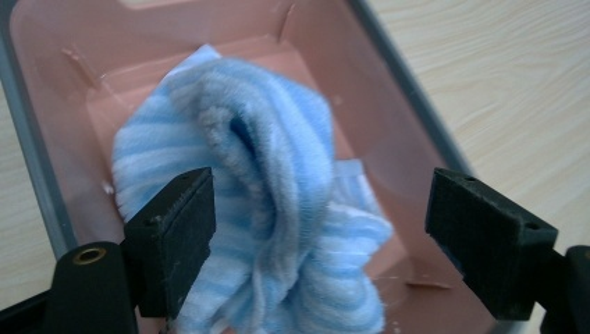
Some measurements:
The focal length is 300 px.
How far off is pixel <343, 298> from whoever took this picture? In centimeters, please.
I'd estimate 13.7 cm.
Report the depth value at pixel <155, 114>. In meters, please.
0.191 m.
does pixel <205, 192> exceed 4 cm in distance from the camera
Yes.
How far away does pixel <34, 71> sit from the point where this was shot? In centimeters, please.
Close to 15.5 cm.
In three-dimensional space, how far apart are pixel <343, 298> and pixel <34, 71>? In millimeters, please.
Around 192 mm.
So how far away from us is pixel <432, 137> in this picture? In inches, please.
It's roughly 7.2 in from the lens.
